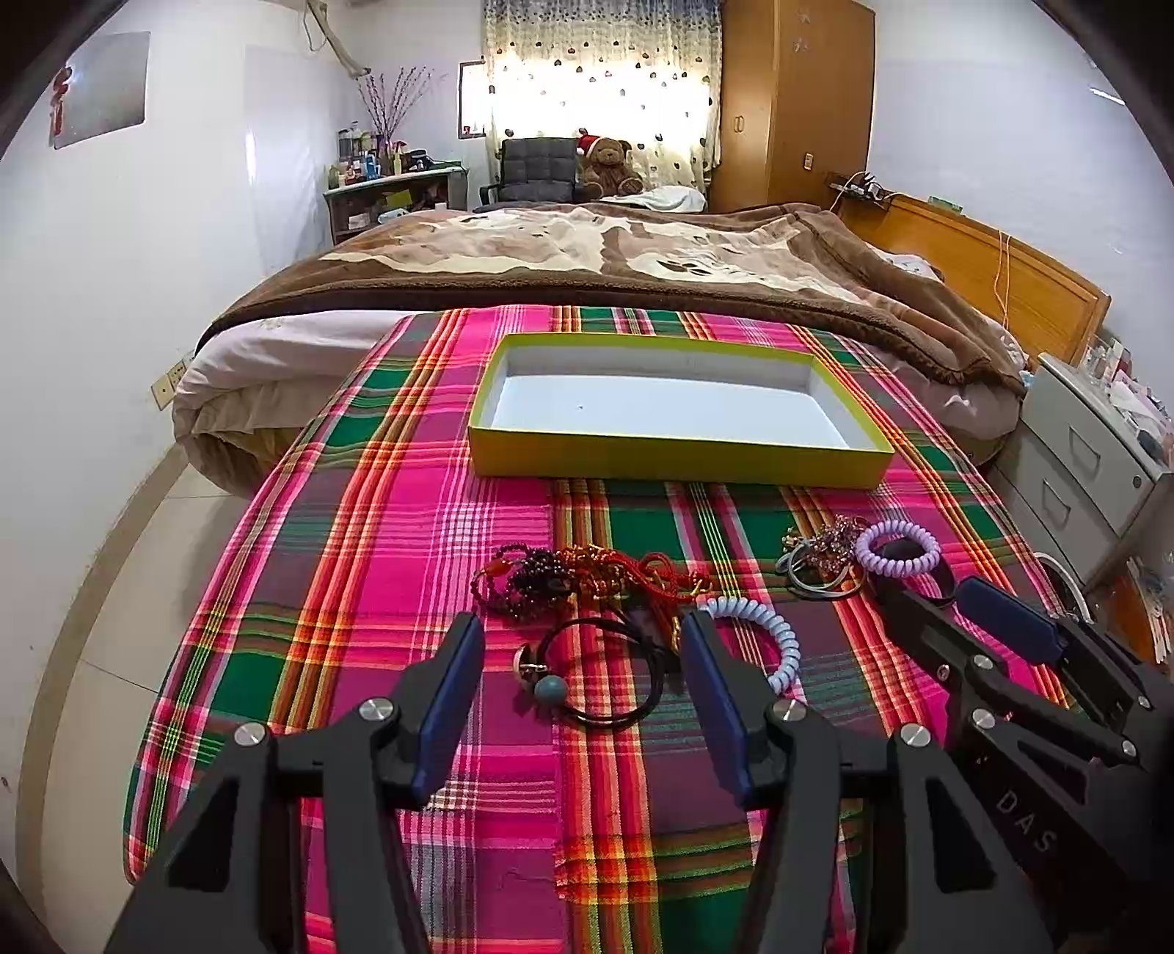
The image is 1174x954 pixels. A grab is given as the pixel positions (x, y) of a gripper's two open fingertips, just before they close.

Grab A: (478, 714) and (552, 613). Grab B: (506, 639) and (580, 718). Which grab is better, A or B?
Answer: B

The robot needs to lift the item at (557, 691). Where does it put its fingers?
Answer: [[486, 618], [605, 743]]

